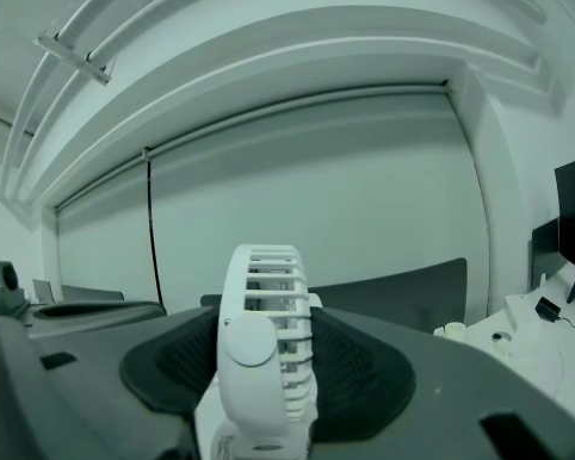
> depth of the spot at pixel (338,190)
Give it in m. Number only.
0.728
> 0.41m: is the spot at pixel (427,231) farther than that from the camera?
Yes
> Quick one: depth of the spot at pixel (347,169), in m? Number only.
0.722
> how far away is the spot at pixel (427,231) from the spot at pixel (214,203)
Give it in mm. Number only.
964
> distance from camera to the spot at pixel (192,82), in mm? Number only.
608
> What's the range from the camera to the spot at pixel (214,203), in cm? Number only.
80.4
